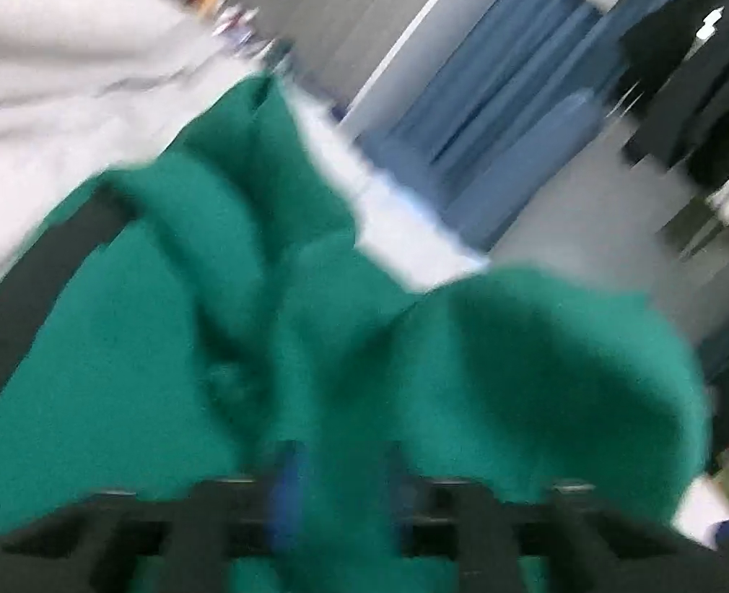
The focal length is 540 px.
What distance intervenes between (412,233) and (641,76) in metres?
1.311

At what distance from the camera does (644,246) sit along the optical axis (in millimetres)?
1952

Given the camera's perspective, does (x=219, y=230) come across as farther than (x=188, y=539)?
Yes

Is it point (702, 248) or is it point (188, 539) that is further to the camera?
point (702, 248)

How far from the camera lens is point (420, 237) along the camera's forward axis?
0.633m

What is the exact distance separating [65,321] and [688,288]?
7.472 ft

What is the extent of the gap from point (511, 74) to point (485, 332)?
1.905 m

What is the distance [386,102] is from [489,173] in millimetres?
402

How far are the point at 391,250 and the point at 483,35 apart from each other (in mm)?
1571

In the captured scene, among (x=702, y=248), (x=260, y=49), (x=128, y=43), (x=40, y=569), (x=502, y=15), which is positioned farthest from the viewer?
(x=502, y=15)

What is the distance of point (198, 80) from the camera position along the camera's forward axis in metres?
0.553

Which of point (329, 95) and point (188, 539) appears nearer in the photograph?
point (188, 539)

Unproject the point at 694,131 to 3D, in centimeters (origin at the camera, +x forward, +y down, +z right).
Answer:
(103.3, -39.1, 76.4)

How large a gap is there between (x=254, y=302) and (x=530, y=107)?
1.768 metres

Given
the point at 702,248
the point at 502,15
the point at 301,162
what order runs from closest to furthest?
1. the point at 301,162
2. the point at 702,248
3. the point at 502,15

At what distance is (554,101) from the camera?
1754 millimetres

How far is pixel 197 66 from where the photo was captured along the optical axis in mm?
554

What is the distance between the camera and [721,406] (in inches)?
65.18

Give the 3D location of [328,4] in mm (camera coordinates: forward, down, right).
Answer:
(1191, -725, -82)

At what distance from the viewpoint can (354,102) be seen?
1274 millimetres

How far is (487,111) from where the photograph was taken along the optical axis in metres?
1.858

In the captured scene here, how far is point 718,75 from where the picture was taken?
3.230 ft

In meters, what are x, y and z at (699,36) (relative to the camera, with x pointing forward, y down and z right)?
(1.278, -0.817, 1.033)
